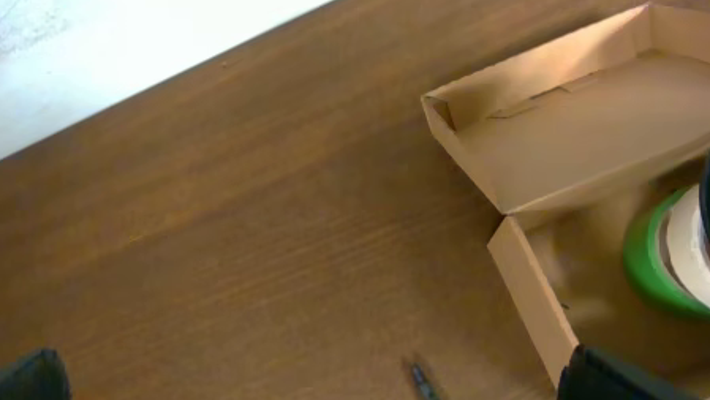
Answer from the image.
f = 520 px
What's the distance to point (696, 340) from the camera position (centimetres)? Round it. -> 39 centimeters
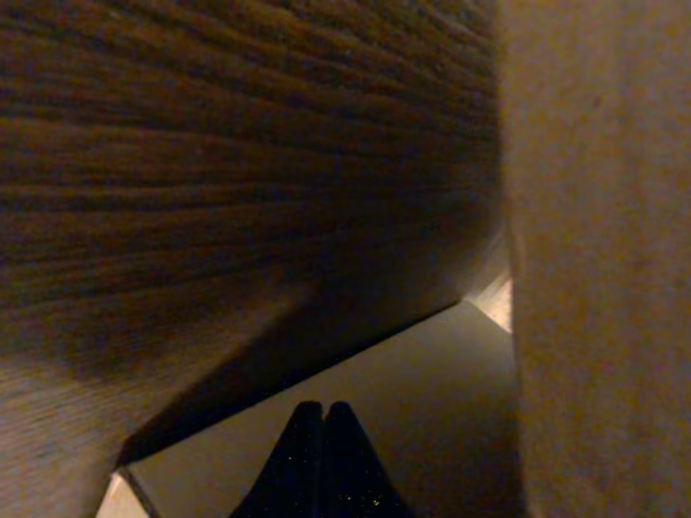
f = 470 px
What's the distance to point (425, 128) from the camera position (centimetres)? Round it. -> 10 centimeters
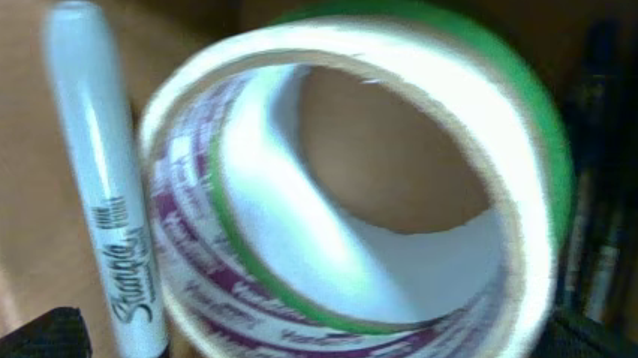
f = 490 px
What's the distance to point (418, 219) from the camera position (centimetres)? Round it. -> 17 centimeters
